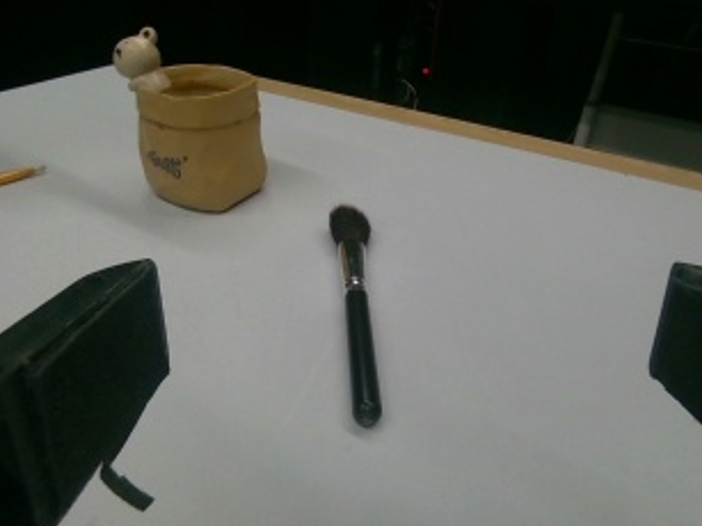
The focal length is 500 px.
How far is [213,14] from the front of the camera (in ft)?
4.76

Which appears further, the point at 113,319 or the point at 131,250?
the point at 131,250

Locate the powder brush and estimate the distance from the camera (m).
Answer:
(355, 323), 0.228 m

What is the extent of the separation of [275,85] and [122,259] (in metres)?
0.41

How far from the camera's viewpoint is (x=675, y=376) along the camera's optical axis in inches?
3.22

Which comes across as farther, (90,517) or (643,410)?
(643,410)

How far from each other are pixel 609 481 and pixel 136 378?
0.558 ft

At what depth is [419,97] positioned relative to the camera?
1.95m

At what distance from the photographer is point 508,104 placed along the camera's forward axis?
1615mm

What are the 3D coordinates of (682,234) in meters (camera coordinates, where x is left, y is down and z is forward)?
(-0.215, -0.018, 0.313)

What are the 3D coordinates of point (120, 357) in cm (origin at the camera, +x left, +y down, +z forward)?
(3.3, 1.4, 7.3)

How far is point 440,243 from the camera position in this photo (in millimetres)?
305

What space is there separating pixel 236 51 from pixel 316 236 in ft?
4.65

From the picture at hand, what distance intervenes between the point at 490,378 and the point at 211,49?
150.6 cm

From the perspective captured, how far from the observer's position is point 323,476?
0.18 meters

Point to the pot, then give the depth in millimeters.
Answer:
(200, 136), 302 millimeters

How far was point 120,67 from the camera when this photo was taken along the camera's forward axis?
0.30 m

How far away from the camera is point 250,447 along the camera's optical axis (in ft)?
0.61

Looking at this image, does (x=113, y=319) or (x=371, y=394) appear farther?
(x=371, y=394)
